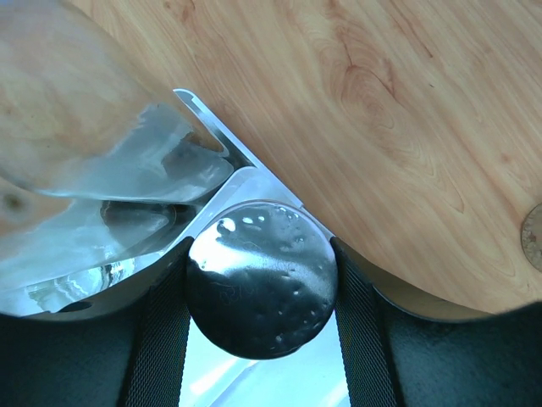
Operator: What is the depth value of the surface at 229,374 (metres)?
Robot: 0.273 metres
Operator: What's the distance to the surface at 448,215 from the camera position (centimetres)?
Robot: 26.3 centimetres
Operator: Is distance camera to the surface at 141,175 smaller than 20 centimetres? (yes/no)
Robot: yes
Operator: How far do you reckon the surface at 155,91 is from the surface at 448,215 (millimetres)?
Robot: 239 millimetres
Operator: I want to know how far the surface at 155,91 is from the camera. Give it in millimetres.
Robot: 127 millimetres
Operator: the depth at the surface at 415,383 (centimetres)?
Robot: 6.7 centimetres
